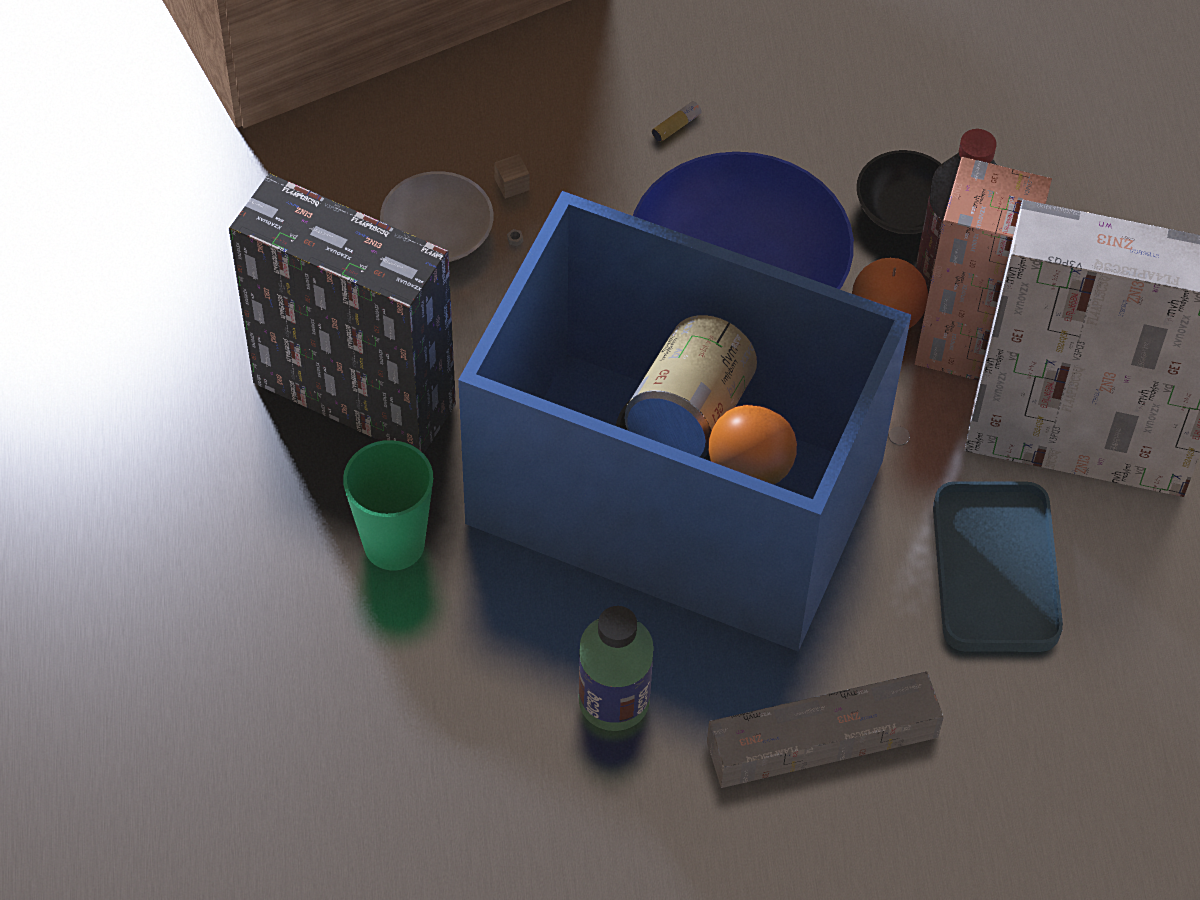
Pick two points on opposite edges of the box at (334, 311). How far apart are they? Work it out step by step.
Actual size ≈ 19.9 cm
Edge pixels: (235, 268), (453, 362)
Size in pixels = √((453 - 235)² + (362 - 268)²) = 237 px
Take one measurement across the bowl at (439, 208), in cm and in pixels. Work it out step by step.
Actual size ≈ 9.6 cm
Edge pixels: (398, 185), (487, 236)
Size in pixels = √((487 - 398)² + (236 - 185)²) = 103 px
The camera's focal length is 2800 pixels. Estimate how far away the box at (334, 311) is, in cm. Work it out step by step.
Depth = focal length · actual size / size in pixels = 2800 · 19.9 / 237 = 235.1 cm
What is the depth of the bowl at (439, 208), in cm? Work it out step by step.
Depth = focal length · actual size / size in pixels = 2800 · 9.6 / 103 = 261.0 cm
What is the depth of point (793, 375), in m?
2.326
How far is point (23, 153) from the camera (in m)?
2.555
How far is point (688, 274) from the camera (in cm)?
227.1
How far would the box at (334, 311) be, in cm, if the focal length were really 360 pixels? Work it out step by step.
Depth = focal length · actual size / size in pixels = 360 · 19.9 / 237 = 30.2 cm
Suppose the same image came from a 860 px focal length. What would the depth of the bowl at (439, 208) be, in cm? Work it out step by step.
Depth = focal length · actual size / size in pixels = 860 · 9.6 / 103 = 80.2 cm
